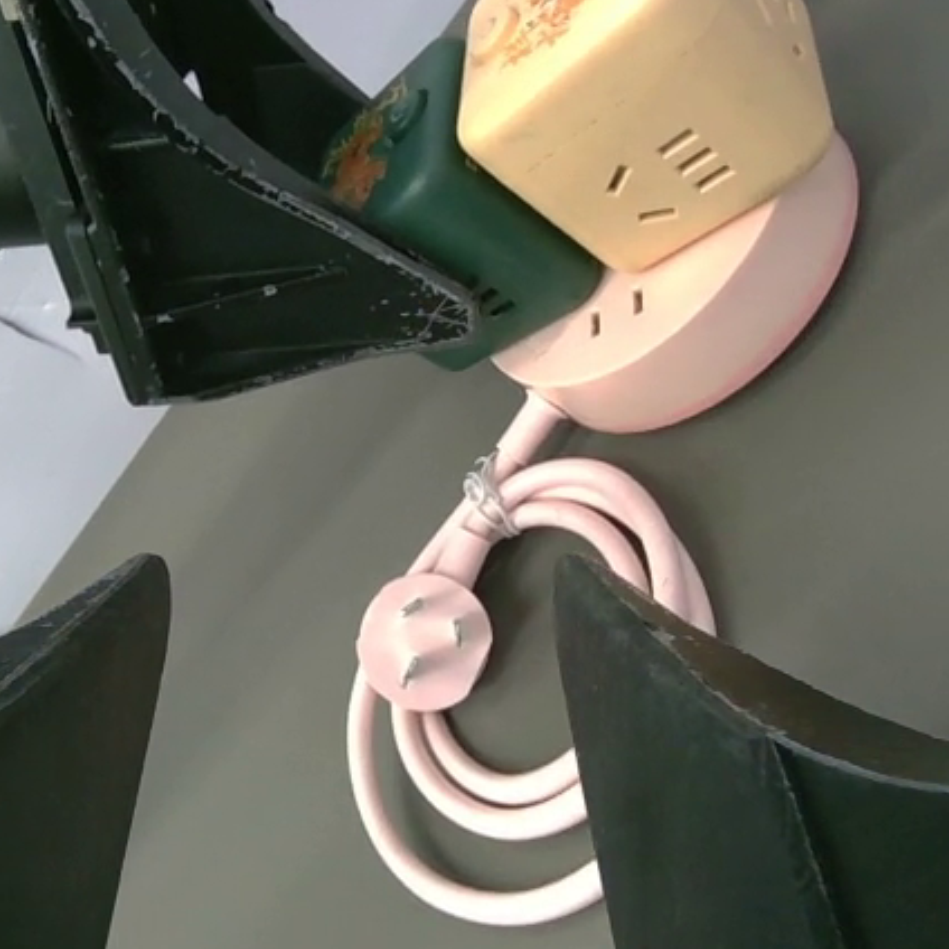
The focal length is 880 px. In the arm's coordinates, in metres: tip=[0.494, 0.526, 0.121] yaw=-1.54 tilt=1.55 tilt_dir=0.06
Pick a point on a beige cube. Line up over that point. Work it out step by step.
Beige cube: pixel (643, 86)
Where the gripper would land: (650, 707)
Offset right in the picture ~ 0.068 m
Offset up in the picture ~ 0.076 m
Picture right, in the arm's axes = (cos(yaw), sin(yaw)) = (cos(-1.54), sin(-1.54)) = (0.031, -1.000)
Picture up, in the arm's axes = (-sin(yaw), cos(yaw)) = (1.000, 0.031)
Move = offset right * picture right + offset up * picture up = 0.068 * (0.031, -1.000) + 0.076 * (1.000, 0.031) = (0.078, -0.066) m
Goal = tip + move = (0.494, 0.526) + (0.078, -0.066) = (0.572, 0.460) m
Distance to move = sqrt(0.078**2 + (-0.066)**2) = 0.102 m
Lined up before moving (within 0.02 m)? 0.102 >= 0.02, so no
